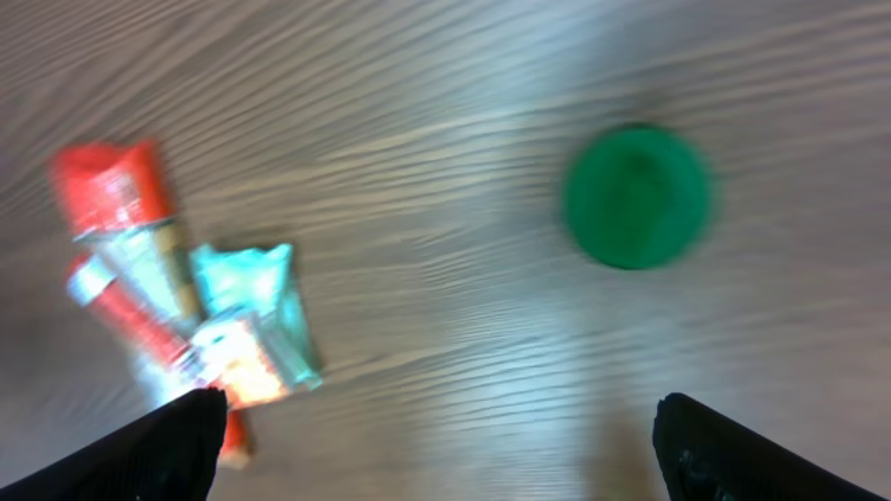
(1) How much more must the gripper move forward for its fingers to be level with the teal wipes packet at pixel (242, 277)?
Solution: 0.230 m.
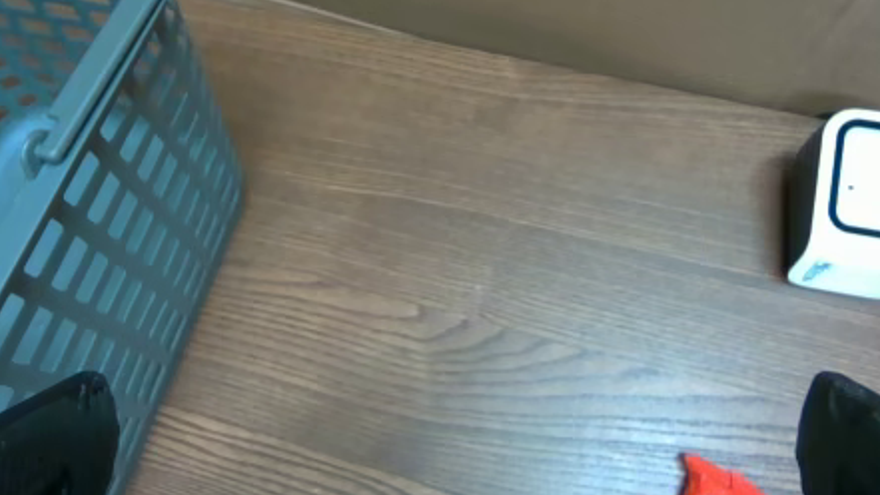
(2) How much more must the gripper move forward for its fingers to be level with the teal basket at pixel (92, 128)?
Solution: 0.197 m.
